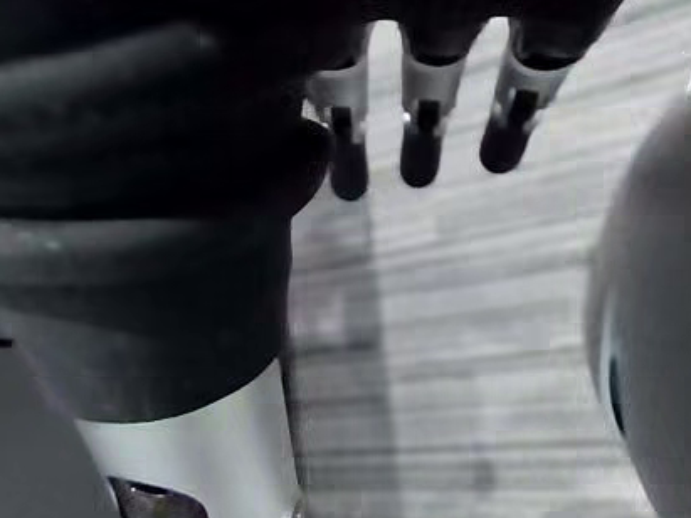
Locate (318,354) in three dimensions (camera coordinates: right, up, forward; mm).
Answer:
(-36, -135, 729)

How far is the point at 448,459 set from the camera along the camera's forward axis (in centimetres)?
61.5

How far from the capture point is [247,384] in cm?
8.0

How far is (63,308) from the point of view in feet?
0.207

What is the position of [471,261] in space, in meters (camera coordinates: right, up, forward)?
(0.160, -0.003, 0.623)

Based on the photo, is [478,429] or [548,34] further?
[478,429]

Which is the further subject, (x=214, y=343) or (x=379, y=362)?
(x=379, y=362)

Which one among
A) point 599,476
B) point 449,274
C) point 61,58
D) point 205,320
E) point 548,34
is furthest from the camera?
point 449,274

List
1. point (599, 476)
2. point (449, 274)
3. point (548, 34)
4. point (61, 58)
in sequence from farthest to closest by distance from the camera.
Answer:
point (449, 274), point (599, 476), point (548, 34), point (61, 58)

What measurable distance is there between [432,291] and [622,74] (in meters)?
0.338

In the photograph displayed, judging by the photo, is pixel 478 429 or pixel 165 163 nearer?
pixel 165 163

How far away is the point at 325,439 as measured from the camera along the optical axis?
71.0 centimetres

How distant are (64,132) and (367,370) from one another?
0.659m

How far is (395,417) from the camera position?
2.156 ft

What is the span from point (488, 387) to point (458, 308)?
0.103 meters

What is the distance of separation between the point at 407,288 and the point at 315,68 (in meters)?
0.615

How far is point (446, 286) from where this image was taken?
63.7 cm

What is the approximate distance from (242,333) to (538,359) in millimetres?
561

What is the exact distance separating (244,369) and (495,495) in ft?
1.969

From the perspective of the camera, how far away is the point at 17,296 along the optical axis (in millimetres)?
62

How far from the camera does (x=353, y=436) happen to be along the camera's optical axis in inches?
27.01

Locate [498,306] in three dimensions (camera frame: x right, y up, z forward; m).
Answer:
(0.188, -0.058, 0.599)

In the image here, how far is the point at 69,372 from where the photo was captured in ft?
0.231
